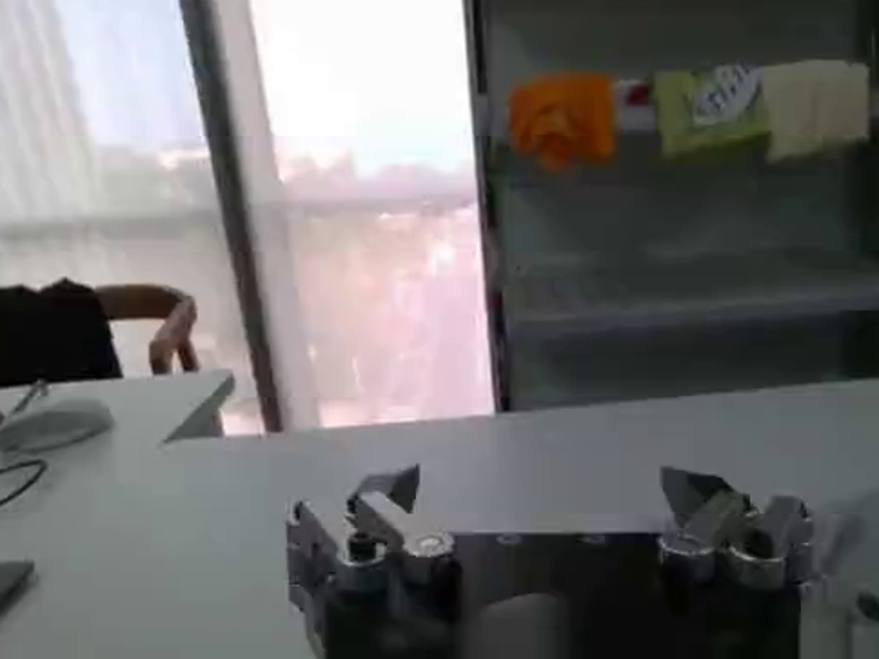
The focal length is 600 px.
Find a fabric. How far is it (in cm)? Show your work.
Location: (562, 106)
Endpoints: (511, 122), (614, 122)
Size in the image = 614 - 511 = 103 px
Physical size ≈ 18.1 cm
Distance from the camera = focal length * physical size / size in the image = 600 * 18.1 / 103 = 105.4 cm
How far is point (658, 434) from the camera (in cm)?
54.5
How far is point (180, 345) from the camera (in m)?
1.404
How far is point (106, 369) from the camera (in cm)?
152.7
